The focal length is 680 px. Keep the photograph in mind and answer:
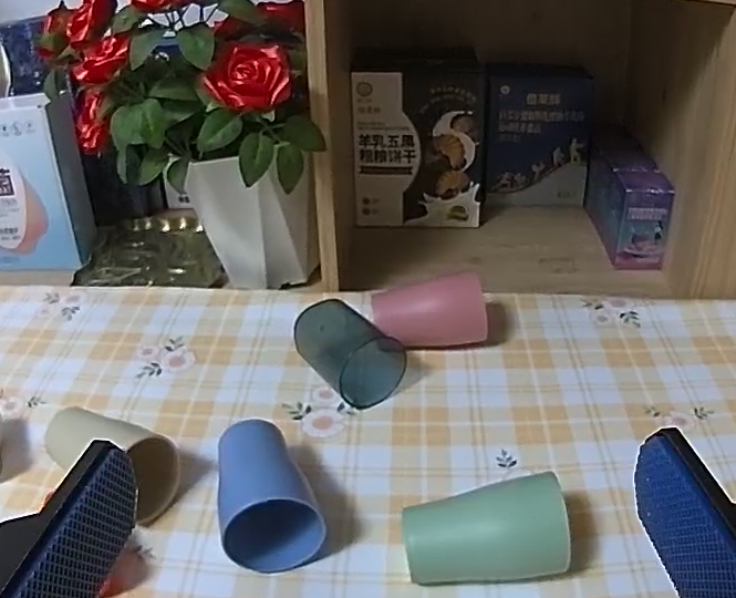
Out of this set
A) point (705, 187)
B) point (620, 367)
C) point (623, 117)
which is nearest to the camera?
point (620, 367)

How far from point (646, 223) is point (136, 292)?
632mm

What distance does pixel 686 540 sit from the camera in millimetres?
93

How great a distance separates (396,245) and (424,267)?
2.52 inches

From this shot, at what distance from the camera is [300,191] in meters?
0.754

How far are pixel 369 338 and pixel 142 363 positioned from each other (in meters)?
0.245

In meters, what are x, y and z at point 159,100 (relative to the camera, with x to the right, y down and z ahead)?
(-0.196, -0.185, 0.602)

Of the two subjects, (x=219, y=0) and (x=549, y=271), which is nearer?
(x=219, y=0)

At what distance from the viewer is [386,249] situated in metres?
0.903

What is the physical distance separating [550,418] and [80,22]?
59.8 centimetres

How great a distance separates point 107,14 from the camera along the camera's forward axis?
617mm

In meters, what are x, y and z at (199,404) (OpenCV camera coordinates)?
(-0.155, 0.098, 0.614)

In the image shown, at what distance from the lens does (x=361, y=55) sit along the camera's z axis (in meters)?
0.911

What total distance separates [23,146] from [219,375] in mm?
427

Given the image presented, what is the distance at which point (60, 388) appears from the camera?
63.4 centimetres

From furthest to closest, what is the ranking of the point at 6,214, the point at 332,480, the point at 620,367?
the point at 6,214 > the point at 620,367 > the point at 332,480

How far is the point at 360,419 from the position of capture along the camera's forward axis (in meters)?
0.596

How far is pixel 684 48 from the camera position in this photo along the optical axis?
0.714 metres

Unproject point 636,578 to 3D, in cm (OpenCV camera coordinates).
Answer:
(19.1, 20.2, 43.4)

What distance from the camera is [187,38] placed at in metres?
0.568

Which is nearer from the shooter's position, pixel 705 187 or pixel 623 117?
pixel 705 187

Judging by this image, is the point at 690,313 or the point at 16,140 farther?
the point at 16,140

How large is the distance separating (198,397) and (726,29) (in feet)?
2.114
